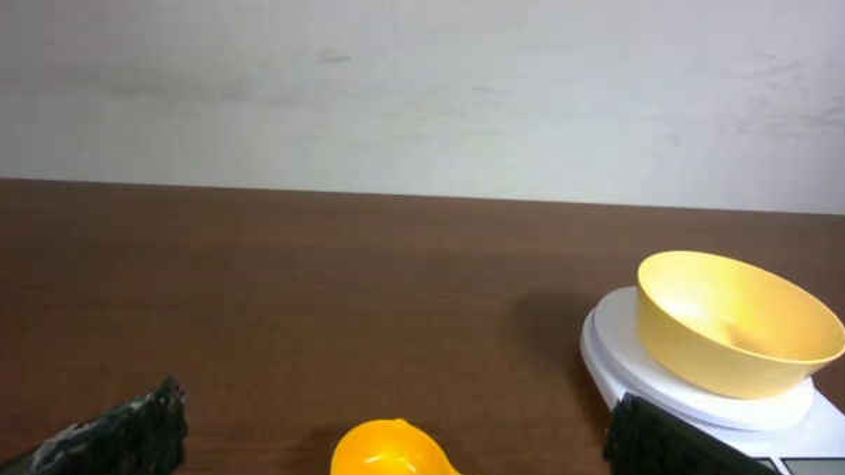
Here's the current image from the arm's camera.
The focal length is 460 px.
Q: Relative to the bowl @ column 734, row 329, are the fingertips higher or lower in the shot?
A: Lower.
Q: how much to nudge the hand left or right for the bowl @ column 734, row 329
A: Right: 25 cm.
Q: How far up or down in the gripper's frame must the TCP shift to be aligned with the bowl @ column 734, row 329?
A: Down: 13 cm.
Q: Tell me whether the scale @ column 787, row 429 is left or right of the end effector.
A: Right.
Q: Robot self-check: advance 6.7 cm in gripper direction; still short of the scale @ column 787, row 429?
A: Yes.
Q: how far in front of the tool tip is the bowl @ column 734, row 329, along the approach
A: 21 cm.
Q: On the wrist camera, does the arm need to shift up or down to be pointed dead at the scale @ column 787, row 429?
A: Down.
